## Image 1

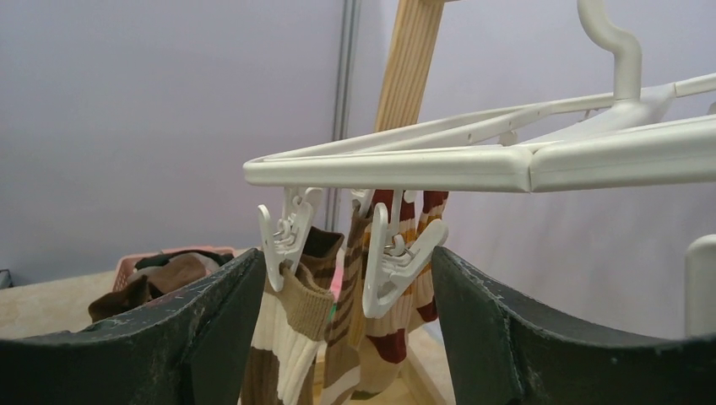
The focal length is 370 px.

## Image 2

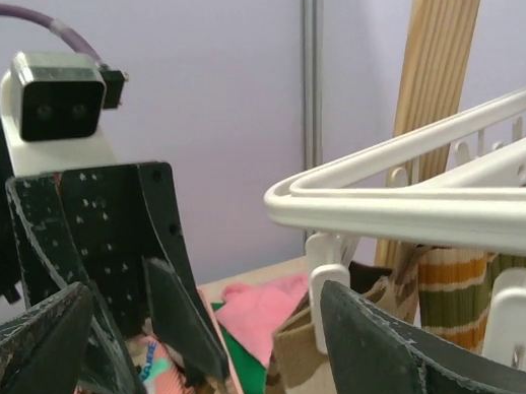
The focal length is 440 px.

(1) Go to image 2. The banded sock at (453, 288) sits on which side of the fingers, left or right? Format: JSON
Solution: {"value": "right"}
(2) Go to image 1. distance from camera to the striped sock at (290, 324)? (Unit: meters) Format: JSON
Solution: {"value_m": 0.210}
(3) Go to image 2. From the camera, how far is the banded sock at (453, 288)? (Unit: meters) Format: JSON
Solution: {"value_m": 0.321}
